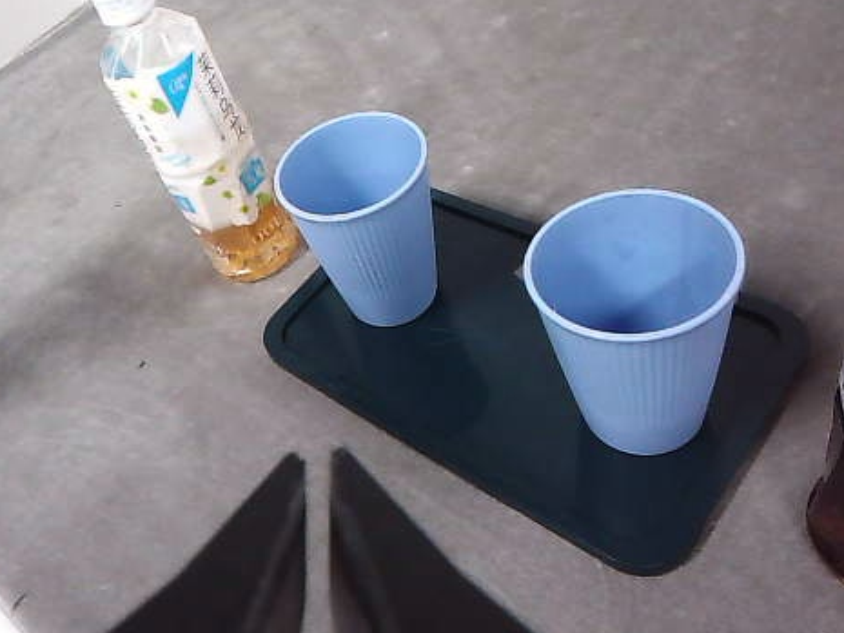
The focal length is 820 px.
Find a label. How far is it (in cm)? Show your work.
Pixel: (180, 107)
Endpoints: (155, 165), (243, 114)
Apparent size = √((243 - 155)² + (165 - 114)²) = 102 px
Physical size ≈ 5.8 cm
Distance = focal length · physical size / apparent size = 820 · 5.8 / 102 = 46.6 cm
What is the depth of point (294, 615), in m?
0.11
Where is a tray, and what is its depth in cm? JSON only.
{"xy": [463, 383], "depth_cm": 44.0}
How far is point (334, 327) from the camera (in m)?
0.49
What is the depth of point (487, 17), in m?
0.66
